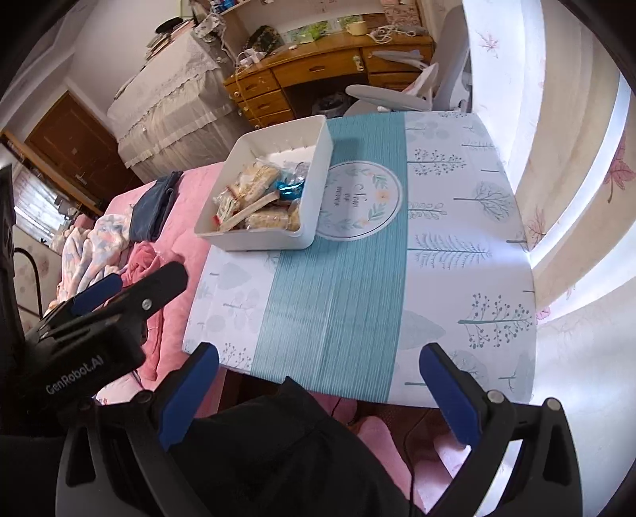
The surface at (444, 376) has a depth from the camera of 88 mm.
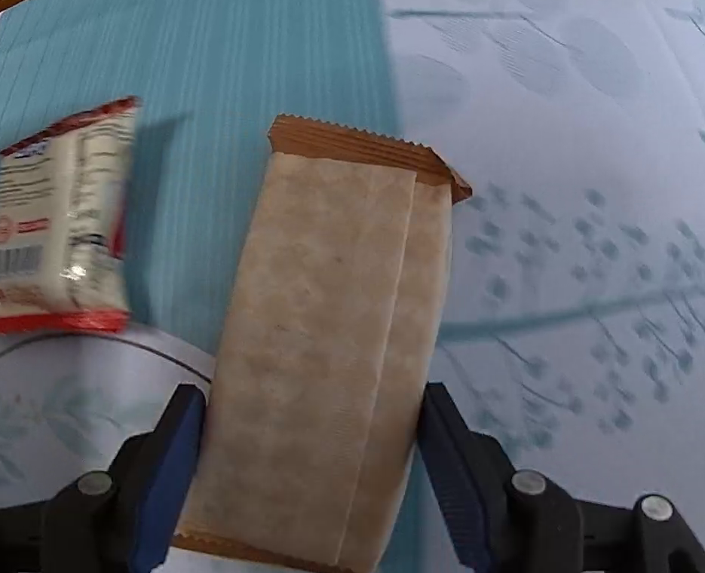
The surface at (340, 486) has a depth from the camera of 101 mm.
